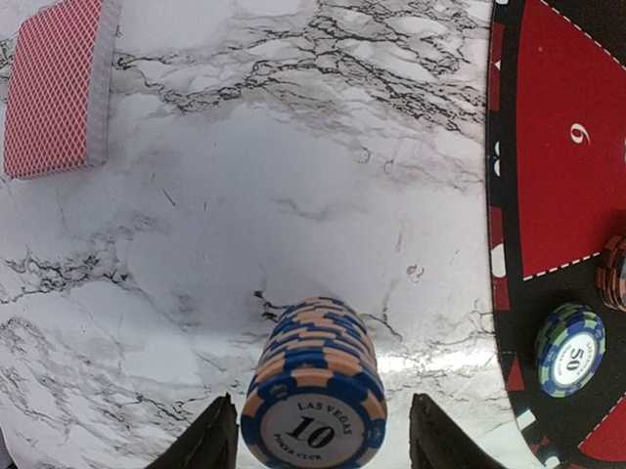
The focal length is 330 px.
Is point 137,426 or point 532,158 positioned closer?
point 532,158

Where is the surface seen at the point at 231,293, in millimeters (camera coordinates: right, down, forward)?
(-37, 22, 134)

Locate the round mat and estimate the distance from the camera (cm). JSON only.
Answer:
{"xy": [567, 147], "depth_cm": 11.8}

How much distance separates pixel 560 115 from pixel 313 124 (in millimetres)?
114

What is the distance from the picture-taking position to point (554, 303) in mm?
128

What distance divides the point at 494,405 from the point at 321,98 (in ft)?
0.544

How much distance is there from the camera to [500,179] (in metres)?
0.122

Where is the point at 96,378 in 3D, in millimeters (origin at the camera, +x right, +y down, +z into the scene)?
(-123, 76, 143)

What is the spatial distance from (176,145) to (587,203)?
18.9 centimetres

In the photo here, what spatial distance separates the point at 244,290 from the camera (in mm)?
134

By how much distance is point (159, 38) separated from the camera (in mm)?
120

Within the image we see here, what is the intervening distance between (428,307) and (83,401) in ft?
0.651

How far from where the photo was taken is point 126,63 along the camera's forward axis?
0.400 ft

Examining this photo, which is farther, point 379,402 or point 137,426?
point 137,426

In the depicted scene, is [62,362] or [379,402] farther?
[62,362]

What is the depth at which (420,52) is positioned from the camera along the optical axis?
0.119 meters

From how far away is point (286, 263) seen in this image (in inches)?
5.17

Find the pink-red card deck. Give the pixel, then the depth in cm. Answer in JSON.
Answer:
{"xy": [54, 88], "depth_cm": 10.7}

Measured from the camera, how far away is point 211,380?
140mm
